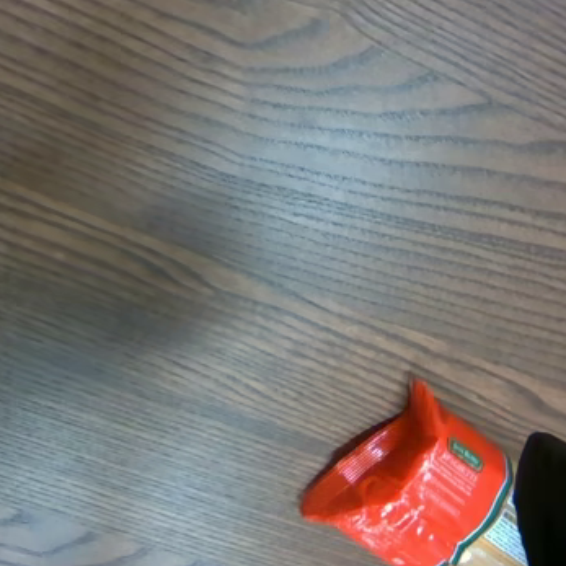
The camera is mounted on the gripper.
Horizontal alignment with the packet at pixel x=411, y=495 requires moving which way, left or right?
right
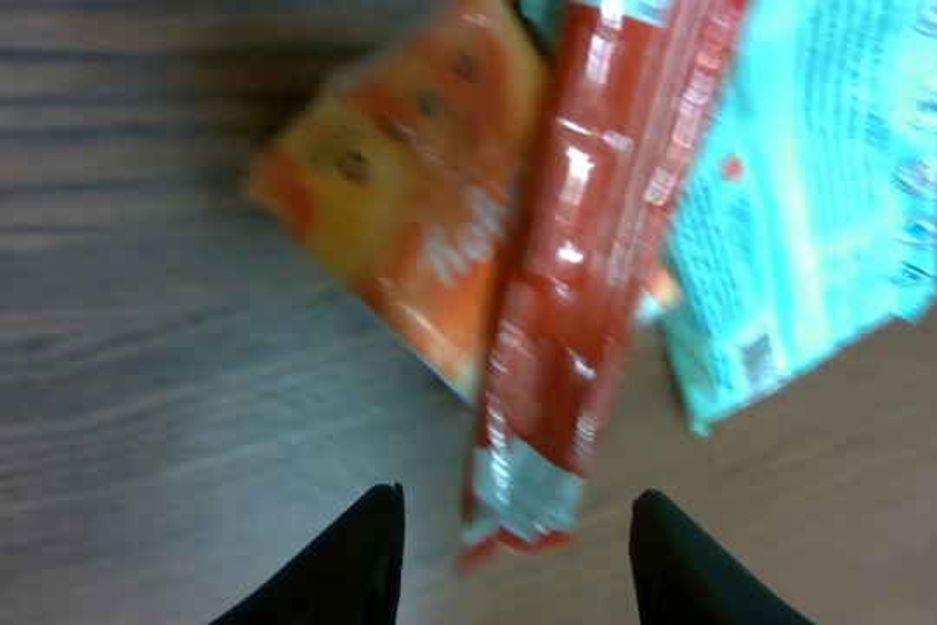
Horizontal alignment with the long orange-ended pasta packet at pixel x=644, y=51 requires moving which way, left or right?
right
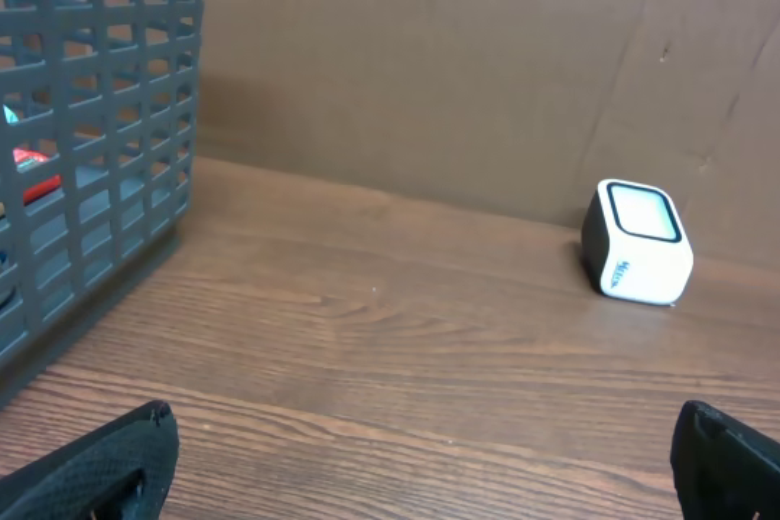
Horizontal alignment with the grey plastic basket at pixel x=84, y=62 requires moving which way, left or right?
left
